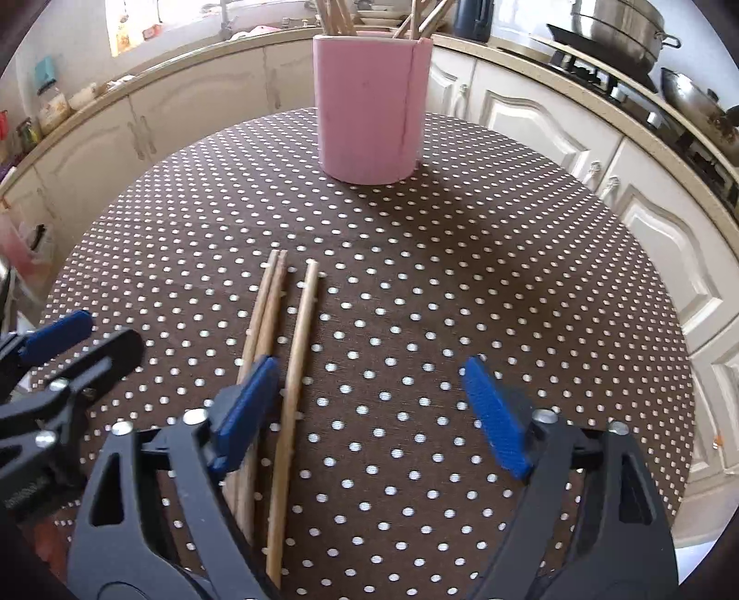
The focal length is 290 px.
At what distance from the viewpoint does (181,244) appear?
165 mm

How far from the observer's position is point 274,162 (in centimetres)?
22.5

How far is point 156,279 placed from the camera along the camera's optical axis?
0.147 metres

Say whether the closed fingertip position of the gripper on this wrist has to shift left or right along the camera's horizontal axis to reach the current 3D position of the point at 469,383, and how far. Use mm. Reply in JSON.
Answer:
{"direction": "right", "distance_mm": 40}

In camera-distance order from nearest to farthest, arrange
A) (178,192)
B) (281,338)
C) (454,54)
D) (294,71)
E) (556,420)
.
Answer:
(556,420)
(281,338)
(178,192)
(454,54)
(294,71)

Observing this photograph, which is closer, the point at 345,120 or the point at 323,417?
the point at 323,417

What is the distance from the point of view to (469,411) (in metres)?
0.114

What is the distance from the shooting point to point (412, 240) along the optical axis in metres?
0.173

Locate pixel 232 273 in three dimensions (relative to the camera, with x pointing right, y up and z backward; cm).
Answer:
(-8.2, 0.6, -15.3)

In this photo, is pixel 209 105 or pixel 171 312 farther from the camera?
pixel 209 105

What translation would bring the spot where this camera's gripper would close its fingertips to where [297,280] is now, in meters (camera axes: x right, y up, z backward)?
(-0.042, 0.038, -0.022)

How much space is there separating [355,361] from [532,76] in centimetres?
66.6

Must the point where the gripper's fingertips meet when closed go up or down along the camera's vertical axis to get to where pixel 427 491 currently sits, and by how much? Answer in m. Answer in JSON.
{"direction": "down", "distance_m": 0.049}

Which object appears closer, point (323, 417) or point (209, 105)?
point (323, 417)

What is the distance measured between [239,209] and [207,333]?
0.098m

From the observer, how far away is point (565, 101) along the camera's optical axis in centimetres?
39.0

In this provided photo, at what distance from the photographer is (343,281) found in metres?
0.152

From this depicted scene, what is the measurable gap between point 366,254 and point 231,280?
0.263ft

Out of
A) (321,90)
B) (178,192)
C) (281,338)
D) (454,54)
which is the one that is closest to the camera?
(281,338)

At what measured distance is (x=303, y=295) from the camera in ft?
0.469

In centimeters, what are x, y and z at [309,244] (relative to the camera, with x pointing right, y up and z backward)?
(-3.7, 2.3, -16.7)

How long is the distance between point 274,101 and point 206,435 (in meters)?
0.966

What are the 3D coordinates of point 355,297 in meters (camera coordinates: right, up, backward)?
(-0.008, -0.007, -0.147)

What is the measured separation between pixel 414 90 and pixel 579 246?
170 mm

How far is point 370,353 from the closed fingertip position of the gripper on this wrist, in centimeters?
0.5

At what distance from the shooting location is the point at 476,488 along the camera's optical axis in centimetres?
9.2

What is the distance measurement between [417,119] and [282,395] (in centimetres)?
19.1
